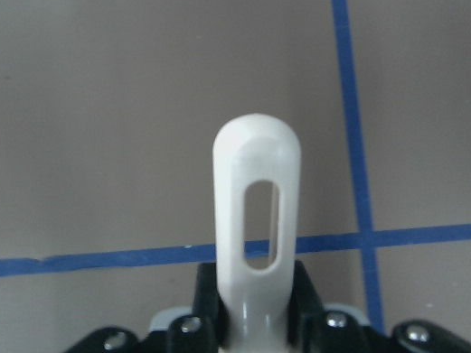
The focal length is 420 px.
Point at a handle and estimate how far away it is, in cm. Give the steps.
Position in the image: (257, 149)
Endpoints: (216, 232), (295, 232)
Size in pixels = 295 - 216 = 79 px
True size ≈ 2.5 cm
Distance from the camera = focal length * true size / size in pixels = 420 * 2.5 / 79 = 13.3 cm
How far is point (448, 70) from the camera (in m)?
0.265
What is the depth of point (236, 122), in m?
0.131
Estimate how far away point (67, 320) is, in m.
0.245
